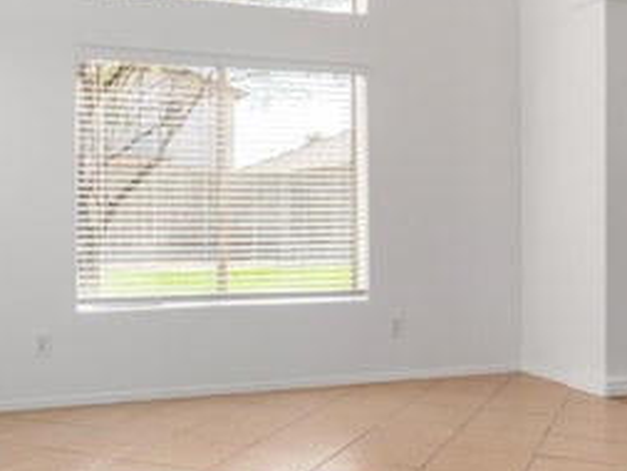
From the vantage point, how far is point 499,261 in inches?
236

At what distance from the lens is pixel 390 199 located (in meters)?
5.68

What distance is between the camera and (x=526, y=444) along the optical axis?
4.22 meters

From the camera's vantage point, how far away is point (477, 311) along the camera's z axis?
234 inches

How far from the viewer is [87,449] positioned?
414cm

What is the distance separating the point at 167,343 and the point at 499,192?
241 cm

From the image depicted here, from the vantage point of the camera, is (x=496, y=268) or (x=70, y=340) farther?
(x=496, y=268)

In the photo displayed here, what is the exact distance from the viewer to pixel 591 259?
5366 mm

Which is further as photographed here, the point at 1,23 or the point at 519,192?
the point at 519,192

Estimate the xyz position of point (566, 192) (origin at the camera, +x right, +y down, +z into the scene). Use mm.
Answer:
(1581, -273, 5585)

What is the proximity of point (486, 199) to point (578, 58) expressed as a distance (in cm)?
108

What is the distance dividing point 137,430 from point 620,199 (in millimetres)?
3045

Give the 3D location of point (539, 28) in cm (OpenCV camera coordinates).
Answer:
(147, -135, 581)

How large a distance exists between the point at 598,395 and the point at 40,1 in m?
3.89

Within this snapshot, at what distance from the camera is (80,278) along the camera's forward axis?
503 cm

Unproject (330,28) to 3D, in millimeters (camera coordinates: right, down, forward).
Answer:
(108, -1289, 5532)

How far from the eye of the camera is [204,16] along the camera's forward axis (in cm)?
522

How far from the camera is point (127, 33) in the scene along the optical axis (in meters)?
5.06

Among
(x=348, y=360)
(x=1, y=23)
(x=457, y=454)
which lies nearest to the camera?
(x=457, y=454)

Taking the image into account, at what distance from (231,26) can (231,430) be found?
7.75ft

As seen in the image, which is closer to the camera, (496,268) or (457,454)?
(457,454)

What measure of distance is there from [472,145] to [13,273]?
2.98 m

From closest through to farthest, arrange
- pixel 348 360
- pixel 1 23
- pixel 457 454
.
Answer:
1. pixel 457 454
2. pixel 1 23
3. pixel 348 360
